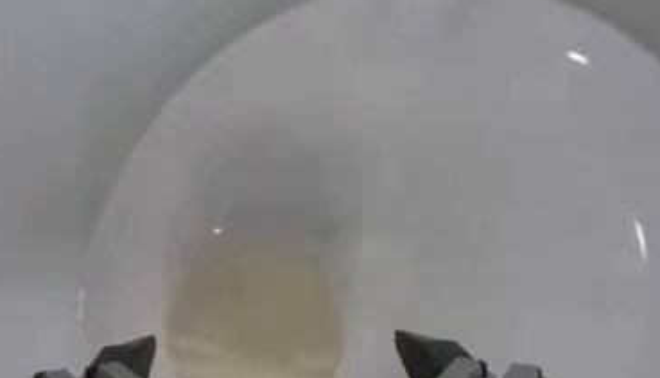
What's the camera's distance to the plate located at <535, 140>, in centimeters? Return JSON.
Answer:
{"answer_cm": 28.6}
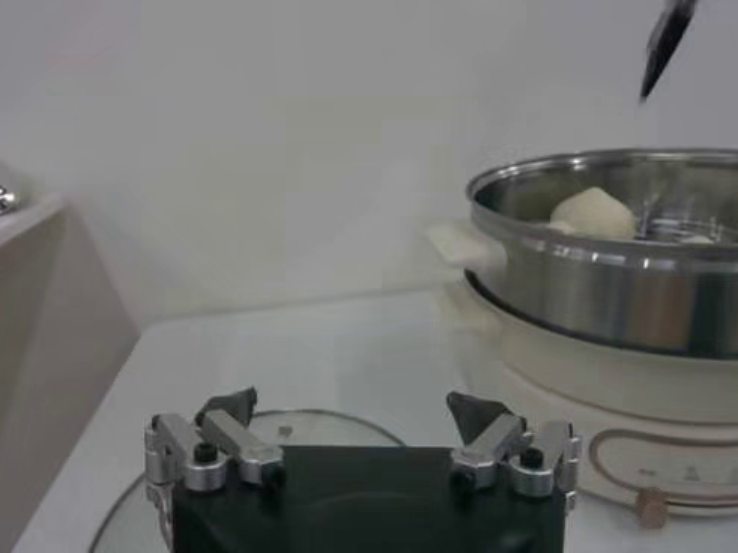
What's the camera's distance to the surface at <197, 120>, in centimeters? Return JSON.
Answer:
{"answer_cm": 62.0}
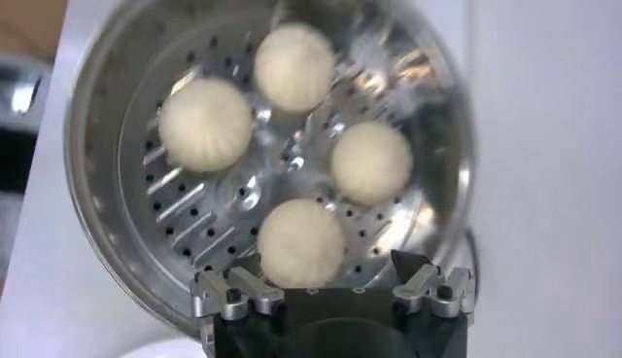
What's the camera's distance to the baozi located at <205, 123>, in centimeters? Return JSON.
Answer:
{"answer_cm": 24.5}
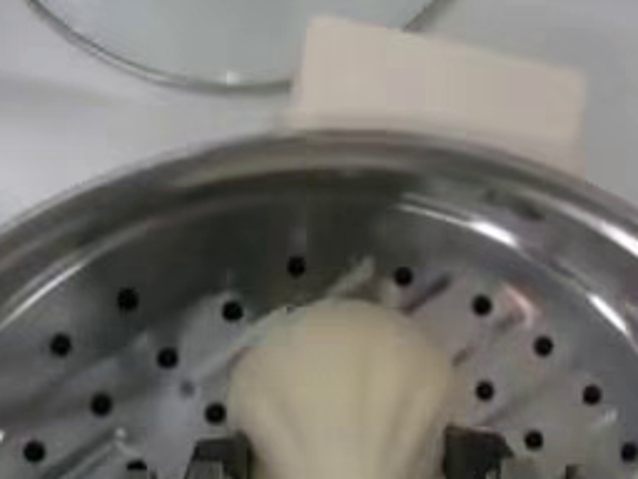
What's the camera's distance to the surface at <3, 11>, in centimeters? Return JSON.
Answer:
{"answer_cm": 40.3}
